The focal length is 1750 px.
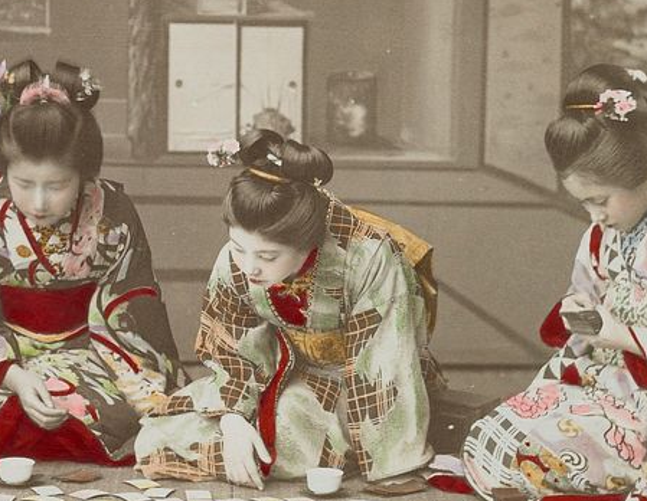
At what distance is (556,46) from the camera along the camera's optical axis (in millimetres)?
5666

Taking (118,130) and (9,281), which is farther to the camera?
(118,130)

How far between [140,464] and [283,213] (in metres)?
0.75

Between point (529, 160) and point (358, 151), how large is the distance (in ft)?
1.90

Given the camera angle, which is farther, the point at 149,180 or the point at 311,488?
the point at 149,180

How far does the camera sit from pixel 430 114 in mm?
5649

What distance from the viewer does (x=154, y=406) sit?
454 centimetres

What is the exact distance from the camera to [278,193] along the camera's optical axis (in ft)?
13.9

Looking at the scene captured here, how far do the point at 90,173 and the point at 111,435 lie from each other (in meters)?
0.68

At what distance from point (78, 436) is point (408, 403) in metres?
0.85

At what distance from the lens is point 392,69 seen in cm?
559

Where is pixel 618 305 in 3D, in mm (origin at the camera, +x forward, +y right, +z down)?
(4395, 731, 136)

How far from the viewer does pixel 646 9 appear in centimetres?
548

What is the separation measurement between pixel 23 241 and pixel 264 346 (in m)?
0.69

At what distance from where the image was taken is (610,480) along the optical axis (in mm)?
4311

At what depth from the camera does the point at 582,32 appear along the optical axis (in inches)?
221

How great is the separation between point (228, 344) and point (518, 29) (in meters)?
1.81

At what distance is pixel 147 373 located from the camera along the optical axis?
4.62 m

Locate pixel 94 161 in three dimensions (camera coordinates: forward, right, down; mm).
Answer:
(4519, -596, -230)

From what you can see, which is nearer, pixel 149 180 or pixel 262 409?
pixel 262 409

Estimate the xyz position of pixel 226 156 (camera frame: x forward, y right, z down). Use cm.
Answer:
(424, -23, -23)
